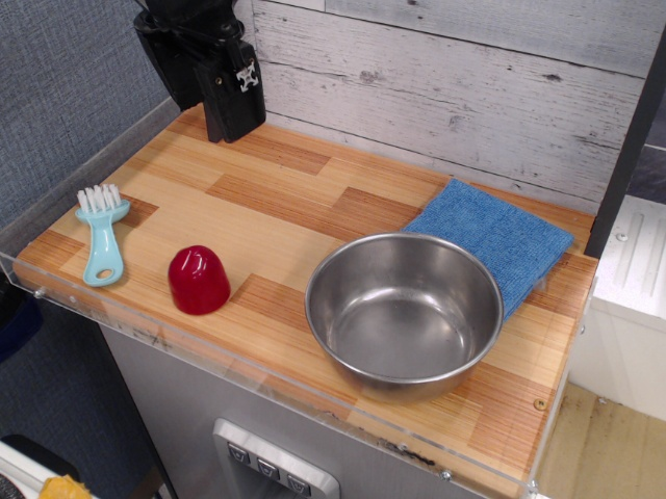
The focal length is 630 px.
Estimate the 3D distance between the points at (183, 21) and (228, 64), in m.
0.031
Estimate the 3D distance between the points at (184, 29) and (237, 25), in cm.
2.9
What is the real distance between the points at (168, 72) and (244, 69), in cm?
7.9
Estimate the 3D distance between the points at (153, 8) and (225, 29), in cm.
4.8
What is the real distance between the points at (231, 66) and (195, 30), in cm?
2.3
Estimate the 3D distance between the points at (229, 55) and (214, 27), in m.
0.014
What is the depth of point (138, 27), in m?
0.351
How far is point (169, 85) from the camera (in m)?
0.367
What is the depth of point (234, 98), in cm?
33.1
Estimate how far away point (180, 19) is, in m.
0.309
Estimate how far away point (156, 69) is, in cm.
36.4
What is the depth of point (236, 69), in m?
0.306
